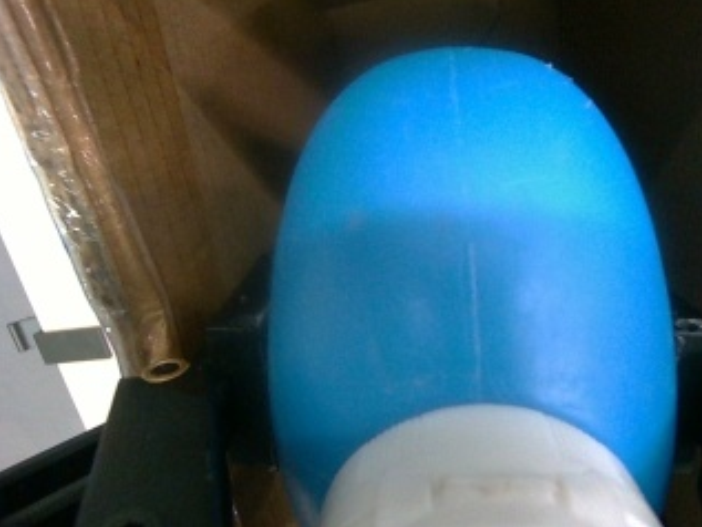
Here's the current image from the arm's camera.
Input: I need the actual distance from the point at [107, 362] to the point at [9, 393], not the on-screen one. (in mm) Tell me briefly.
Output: From the point at [107, 362] to the point at [9, 393] it is 1035 mm.
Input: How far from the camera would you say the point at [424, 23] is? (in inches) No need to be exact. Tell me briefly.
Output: The point at [424, 23] sits 7 in from the camera.
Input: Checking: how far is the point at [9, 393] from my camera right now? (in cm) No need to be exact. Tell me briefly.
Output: The depth of the point at [9, 393] is 110 cm.
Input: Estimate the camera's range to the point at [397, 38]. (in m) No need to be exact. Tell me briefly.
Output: The z-distance from the camera to the point at [397, 38] is 0.19 m.
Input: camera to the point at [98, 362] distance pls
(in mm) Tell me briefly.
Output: Relative to the camera, the point at [98, 362] sits at a depth of 289 mm.
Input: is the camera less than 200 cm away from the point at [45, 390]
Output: Yes
